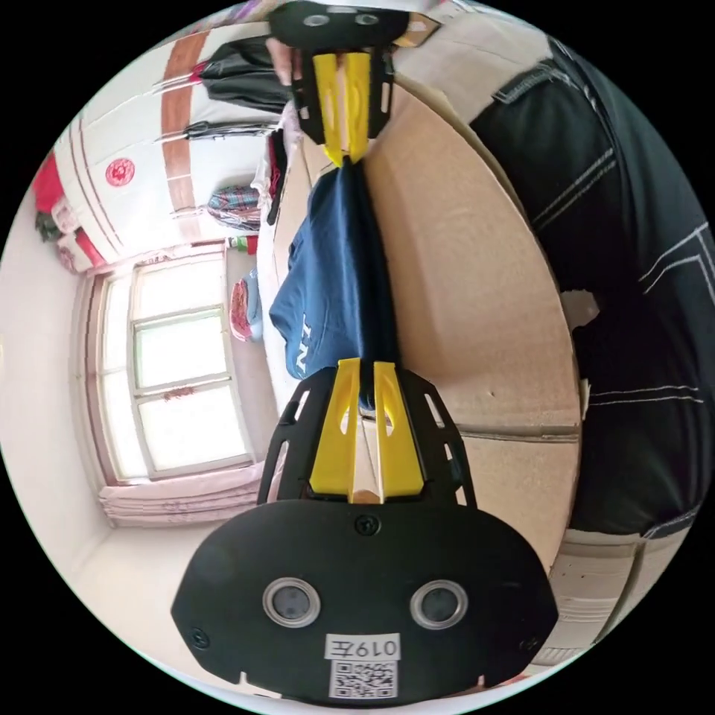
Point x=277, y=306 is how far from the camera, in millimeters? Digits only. 479
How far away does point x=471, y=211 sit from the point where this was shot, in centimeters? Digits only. 14.0
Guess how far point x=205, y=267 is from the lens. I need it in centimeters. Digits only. 295.6
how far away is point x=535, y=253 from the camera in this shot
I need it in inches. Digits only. 4.2
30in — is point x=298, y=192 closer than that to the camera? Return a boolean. true
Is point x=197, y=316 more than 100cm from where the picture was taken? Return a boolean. true
